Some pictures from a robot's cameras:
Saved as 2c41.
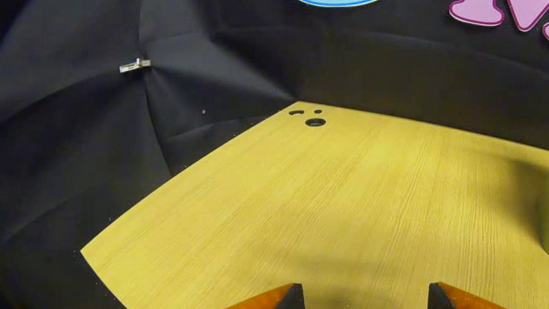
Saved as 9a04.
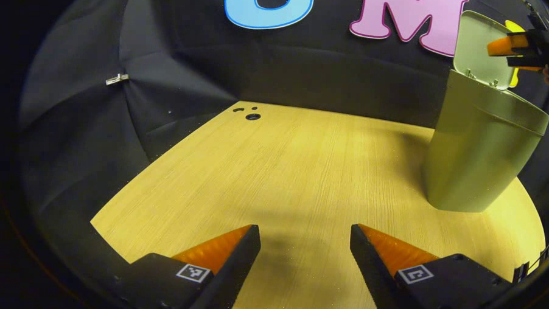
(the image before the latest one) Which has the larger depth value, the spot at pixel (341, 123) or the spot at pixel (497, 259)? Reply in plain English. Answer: It's the spot at pixel (341, 123).
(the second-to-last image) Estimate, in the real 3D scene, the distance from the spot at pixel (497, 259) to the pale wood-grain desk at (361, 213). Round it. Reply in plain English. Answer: The distance is about 9 inches.
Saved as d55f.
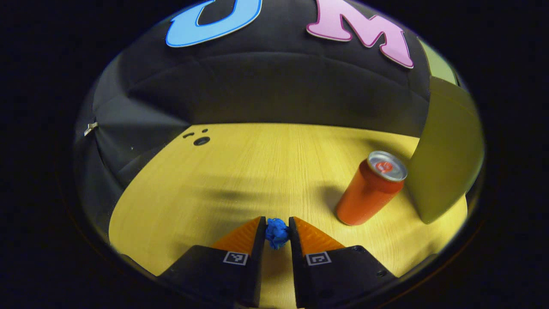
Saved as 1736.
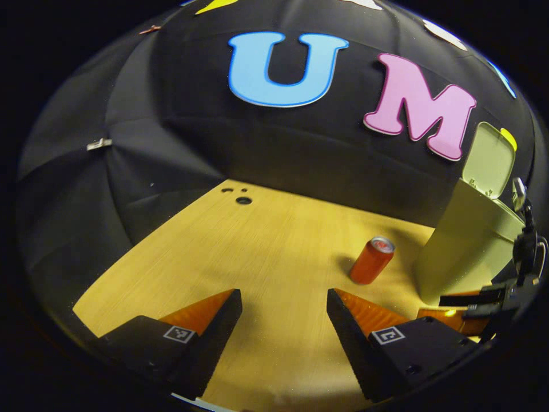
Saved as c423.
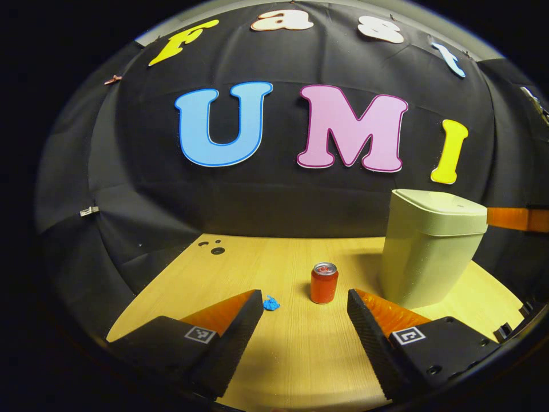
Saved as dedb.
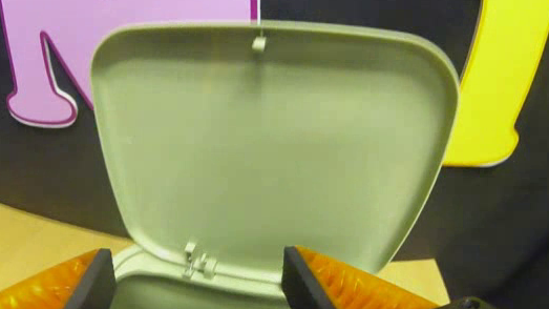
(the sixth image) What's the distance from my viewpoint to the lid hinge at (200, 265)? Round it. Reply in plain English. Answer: Estimated at 9 inches.
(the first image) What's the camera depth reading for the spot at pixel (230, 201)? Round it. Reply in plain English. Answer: Roughly 18 inches from the viewpoint.
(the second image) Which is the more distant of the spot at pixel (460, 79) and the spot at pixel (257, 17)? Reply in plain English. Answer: The spot at pixel (257, 17) is deeper.
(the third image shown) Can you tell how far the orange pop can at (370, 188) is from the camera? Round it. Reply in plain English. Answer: Estimated at 5 inches.
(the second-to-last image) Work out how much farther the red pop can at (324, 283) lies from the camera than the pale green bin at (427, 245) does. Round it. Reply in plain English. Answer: I'd say 5 inches.
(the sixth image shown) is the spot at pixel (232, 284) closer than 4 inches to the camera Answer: No
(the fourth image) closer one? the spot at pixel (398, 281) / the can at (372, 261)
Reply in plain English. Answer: It's the can at (372, 261).
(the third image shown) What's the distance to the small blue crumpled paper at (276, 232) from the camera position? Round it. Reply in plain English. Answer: It's 5 inches away.
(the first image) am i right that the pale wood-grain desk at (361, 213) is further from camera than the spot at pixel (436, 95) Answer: No
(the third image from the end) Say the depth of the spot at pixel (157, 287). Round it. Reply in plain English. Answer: 10 inches from the camera.
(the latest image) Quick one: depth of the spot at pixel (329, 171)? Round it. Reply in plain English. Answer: The depth is 7 inches.
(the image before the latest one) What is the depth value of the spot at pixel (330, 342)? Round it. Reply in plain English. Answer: The spot at pixel (330, 342) sits about 10 inches away.
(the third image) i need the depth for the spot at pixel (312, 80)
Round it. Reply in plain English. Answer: Its depth is about 11 inches.
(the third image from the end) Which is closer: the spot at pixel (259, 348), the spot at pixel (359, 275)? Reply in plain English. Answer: Looks like the spot at pixel (259, 348).
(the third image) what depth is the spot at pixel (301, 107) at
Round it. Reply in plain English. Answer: 14 inches or so.
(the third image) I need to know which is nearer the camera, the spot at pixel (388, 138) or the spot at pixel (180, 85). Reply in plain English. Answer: The spot at pixel (180, 85) is closer.
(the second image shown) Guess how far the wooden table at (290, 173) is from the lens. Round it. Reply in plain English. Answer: 17 inches, roughly.
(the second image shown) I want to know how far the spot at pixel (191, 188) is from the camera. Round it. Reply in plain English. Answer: Somewhere near 16 inches.
